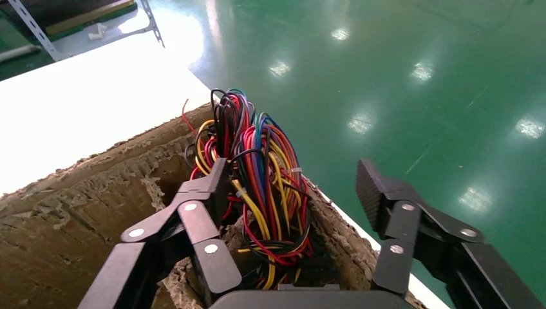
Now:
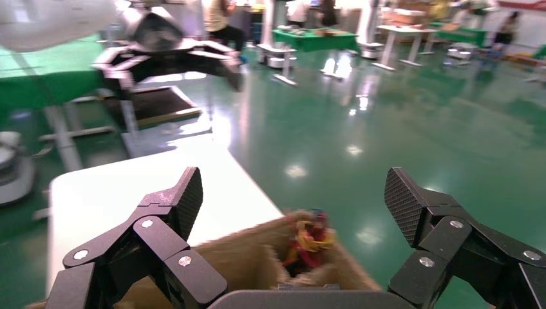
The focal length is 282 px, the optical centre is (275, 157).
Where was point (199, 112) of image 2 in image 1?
[133, 4]
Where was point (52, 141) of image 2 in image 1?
out of view
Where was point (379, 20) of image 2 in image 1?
out of view
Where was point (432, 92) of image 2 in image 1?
out of view
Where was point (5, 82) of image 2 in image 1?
out of view
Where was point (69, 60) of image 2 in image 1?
out of view
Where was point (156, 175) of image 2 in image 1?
[59, 91]
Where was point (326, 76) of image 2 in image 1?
out of view
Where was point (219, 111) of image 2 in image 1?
[170, 5]
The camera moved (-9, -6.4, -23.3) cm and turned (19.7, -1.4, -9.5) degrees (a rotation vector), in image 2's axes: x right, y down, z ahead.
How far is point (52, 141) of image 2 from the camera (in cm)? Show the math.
Match in image 1: out of view, so can't triangulate
Estimated depth ≈ 208.0 cm
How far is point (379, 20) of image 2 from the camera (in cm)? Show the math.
Match in image 1: out of view, so can't triangulate
Estimated depth ≈ 514.1 cm
